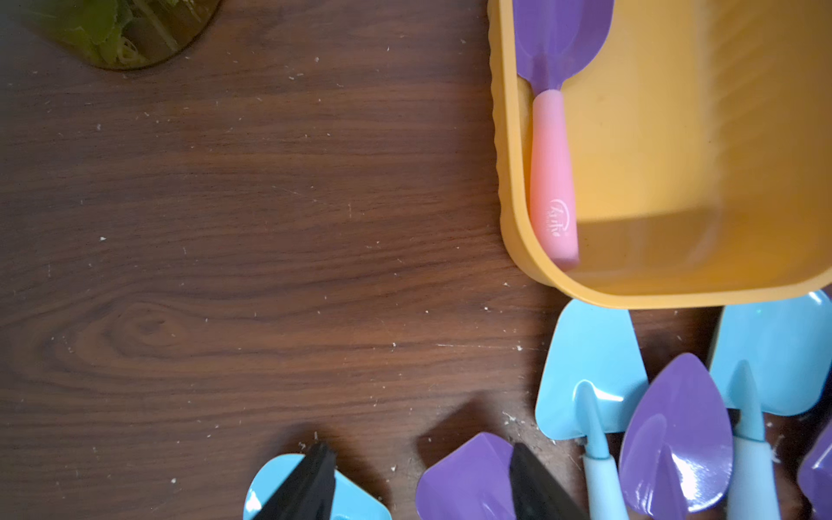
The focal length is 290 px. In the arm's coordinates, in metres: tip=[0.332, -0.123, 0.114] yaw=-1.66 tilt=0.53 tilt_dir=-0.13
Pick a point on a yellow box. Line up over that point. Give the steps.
Yellow box: at (509, 179)
Spot straight below the gripper: (412, 360)
Offset right in the picture ≈ 0.045 m
Offset up in the picture ≈ 0.091 m
Picture right, in the arm's axes = (cos(yaw), sin(yaw)) = (cos(-1.66), sin(-1.66)) = (-0.089, -0.996)
Picture up, in the arm's axes = (-sin(yaw), cos(yaw)) = (0.996, -0.089)
Move = offset right · picture right + offset up · picture up = 0.045 · (-0.089, -0.996) + 0.091 · (0.996, -0.089) = (0.087, -0.053) m
New position = tip + move = (0.332, -0.123) + (0.087, -0.053) = (0.419, -0.176) m
Distance to move = √(0.087² + (-0.053)²) = 0.102 m
Already lined up (within 0.02 m)? 0.102 ≥ 0.02, so no
